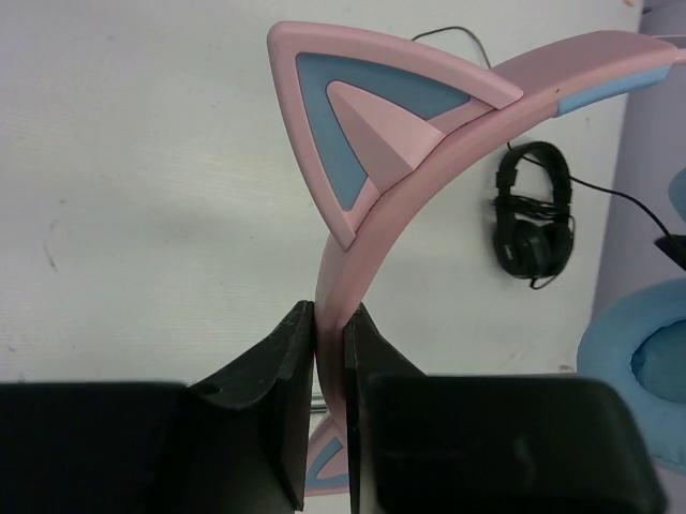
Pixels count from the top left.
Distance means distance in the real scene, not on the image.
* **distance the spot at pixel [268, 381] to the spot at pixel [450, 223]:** 0.538 m
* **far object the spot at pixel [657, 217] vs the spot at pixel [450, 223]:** the spot at pixel [657, 217]
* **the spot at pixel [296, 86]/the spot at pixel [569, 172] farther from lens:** the spot at pixel [569, 172]
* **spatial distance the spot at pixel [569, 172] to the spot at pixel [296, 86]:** 0.662 m
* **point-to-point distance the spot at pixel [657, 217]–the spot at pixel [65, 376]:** 0.901 m
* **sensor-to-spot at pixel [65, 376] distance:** 0.381 m
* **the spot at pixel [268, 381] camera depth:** 0.077 m
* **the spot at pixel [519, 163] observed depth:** 0.635 m
